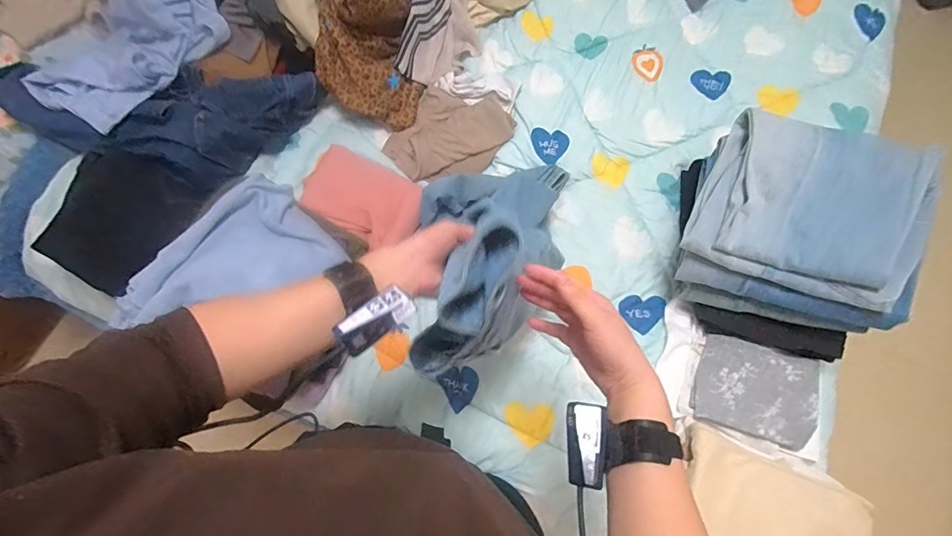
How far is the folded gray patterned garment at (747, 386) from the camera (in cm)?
76.8
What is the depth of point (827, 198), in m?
0.627
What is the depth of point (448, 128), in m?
0.949
